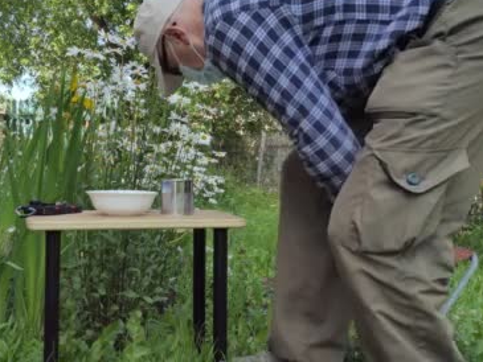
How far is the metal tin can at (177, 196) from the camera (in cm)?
193.7
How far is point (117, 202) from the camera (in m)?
1.89
